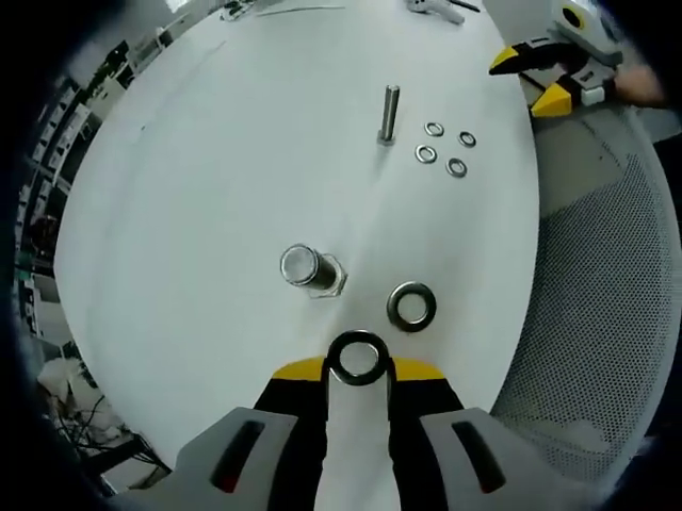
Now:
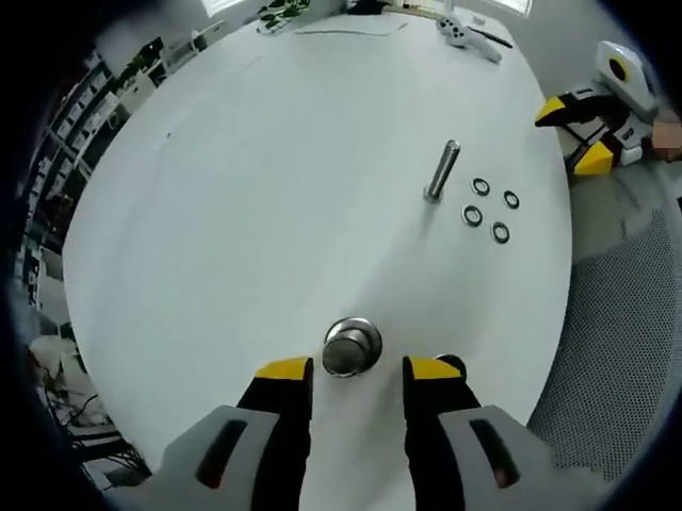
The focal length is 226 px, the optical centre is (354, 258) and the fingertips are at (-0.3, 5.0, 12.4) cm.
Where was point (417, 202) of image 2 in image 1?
[372, 148]
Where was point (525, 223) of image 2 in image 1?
[484, 159]
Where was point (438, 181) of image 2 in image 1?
[387, 123]
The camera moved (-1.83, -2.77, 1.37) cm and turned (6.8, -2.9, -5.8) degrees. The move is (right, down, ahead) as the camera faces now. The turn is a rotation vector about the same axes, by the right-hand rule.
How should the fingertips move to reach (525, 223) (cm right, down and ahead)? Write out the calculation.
Same point in image 1: (484, 159)
Lens distortion: too large to triangulate
Depth by eye ≈ 16.5 cm
Right of the camera ≈ 16.0 cm
Down from the camera ≈ -3.3 cm
Offset = (right, down, depth) − fingertips = (16.0, -3.3, 16.5) − (-0.3, 5.0, 12.4) = (16.3, -8.3, 4.1) cm
Would closing now pinch that exact spot? no
